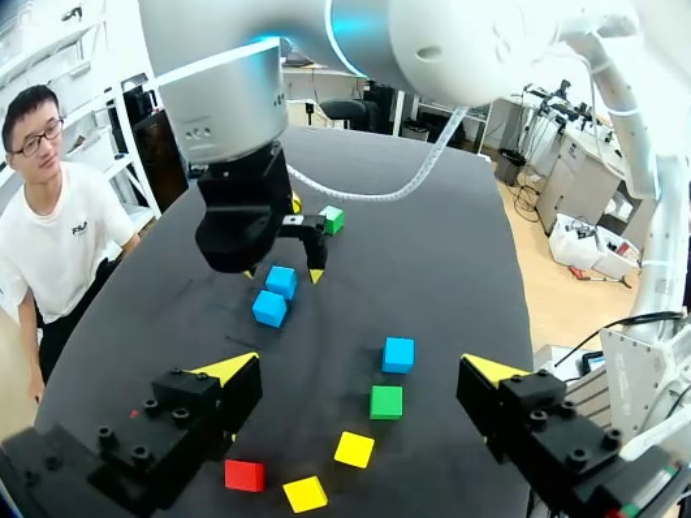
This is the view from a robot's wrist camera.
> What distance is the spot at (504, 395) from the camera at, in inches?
It's about 2.6 inches away.
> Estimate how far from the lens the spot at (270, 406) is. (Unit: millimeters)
256 millimeters.
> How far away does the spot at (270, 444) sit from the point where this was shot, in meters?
That's 0.226 meters.
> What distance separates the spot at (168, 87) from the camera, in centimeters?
The depth is 12.6 centimeters.
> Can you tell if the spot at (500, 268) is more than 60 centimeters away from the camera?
nope
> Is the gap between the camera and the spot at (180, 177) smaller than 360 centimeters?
yep
